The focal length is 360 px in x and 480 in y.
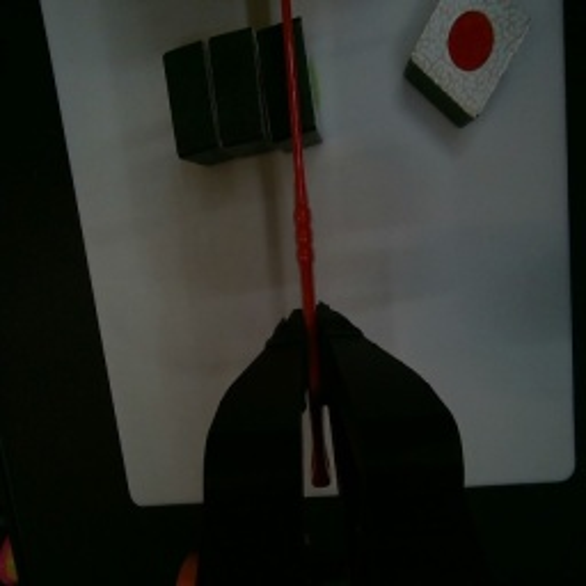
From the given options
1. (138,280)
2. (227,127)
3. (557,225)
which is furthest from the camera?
(138,280)

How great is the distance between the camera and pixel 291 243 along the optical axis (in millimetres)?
197

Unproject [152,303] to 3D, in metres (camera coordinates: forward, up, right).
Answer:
(0.214, -0.004, -0.086)

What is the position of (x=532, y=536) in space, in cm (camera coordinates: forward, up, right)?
(20.0, -10.3, 13.4)

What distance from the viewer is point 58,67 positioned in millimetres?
202

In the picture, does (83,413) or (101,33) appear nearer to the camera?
(101,33)

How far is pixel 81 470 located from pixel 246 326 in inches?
5.60

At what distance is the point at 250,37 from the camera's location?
0.478ft

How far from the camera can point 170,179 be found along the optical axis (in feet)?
0.661

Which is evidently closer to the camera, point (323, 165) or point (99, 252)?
point (323, 165)

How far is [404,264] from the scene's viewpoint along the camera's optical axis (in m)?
0.189

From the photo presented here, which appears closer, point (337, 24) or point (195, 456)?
point (337, 24)

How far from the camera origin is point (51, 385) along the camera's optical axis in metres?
0.233

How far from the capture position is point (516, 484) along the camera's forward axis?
0.647ft

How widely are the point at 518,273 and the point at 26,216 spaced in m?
0.284

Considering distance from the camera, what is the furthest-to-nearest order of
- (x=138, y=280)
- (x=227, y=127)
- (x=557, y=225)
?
(x=138, y=280) > (x=557, y=225) > (x=227, y=127)

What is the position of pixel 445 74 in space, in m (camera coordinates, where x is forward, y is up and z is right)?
(0.156, 0.072, 0.066)

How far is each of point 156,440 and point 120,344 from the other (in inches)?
2.02

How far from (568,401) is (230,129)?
0.200 metres

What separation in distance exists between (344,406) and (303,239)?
0.045m

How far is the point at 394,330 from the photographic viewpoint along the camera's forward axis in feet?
0.640

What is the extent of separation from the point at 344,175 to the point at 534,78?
9.5 centimetres

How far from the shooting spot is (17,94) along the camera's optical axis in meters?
0.208
